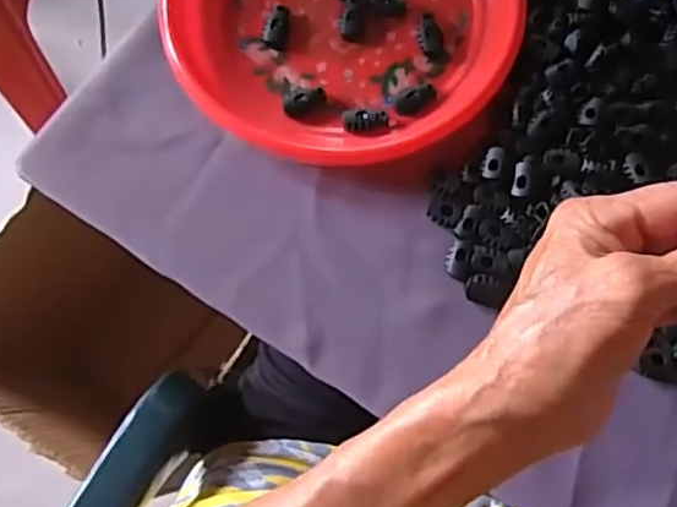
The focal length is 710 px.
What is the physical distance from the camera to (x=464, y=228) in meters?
0.42

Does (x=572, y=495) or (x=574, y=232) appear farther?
(x=572, y=495)

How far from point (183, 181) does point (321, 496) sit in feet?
0.78

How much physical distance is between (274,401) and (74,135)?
21.2cm

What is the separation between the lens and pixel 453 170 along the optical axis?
43.3 cm

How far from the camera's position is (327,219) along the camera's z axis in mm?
441

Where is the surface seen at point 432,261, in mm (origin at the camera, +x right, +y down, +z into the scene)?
(59, 3, 426)

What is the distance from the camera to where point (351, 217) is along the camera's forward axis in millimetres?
440

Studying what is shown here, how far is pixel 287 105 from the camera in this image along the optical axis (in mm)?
449

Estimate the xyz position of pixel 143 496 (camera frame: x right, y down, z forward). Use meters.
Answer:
(-0.108, 0.135, 0.435)

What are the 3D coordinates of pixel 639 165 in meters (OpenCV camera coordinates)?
(0.187, -0.055, 0.414)

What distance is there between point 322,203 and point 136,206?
0.11m

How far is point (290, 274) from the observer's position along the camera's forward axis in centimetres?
43.6

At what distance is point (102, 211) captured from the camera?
44.9cm

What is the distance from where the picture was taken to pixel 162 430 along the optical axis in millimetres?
429

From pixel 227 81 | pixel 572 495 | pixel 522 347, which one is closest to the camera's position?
pixel 522 347

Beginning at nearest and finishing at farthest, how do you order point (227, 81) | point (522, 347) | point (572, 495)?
1. point (522, 347)
2. point (572, 495)
3. point (227, 81)

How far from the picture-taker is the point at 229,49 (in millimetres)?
472

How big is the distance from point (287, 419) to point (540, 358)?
26.5 centimetres

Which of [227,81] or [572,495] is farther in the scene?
[227,81]

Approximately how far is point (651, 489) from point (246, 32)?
37.5cm

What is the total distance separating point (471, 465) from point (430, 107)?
0.25m
